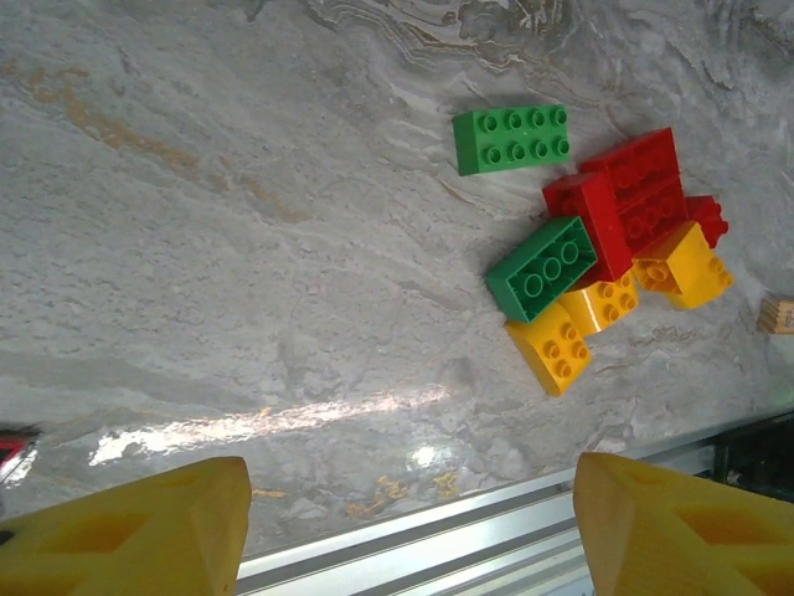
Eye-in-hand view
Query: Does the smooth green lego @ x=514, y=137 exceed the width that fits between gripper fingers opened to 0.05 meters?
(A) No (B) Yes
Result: (A)
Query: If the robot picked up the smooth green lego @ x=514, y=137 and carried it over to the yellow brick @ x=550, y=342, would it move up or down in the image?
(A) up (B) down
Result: (B)
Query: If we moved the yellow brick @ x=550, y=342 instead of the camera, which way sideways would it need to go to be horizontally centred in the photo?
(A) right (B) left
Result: (B)
